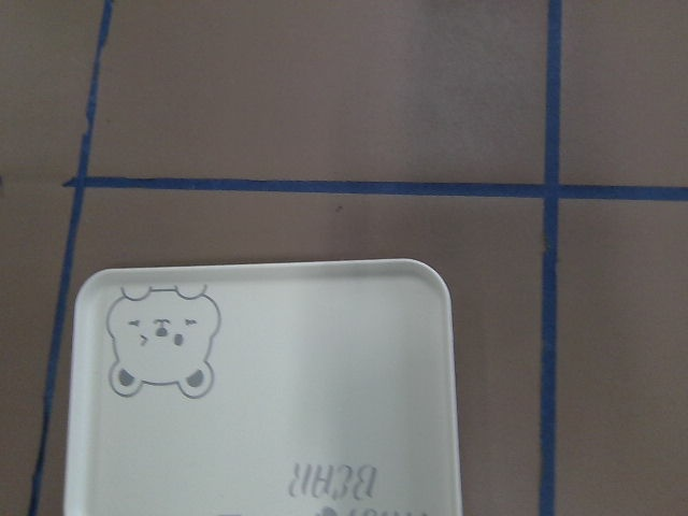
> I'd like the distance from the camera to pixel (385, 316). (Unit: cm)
about 37.6 cm
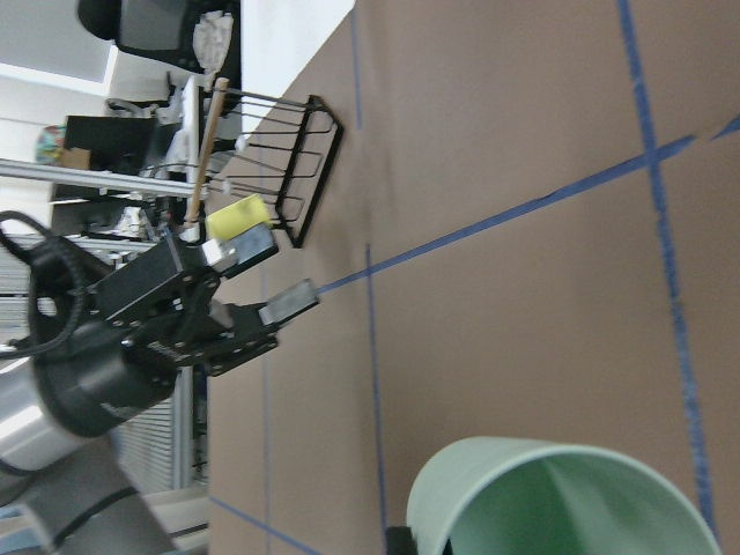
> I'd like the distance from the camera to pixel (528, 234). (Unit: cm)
about 48.9 cm
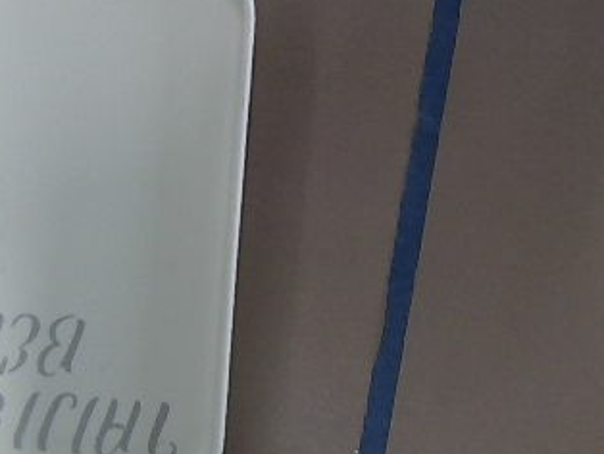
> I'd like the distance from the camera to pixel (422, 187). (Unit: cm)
about 33.7 cm
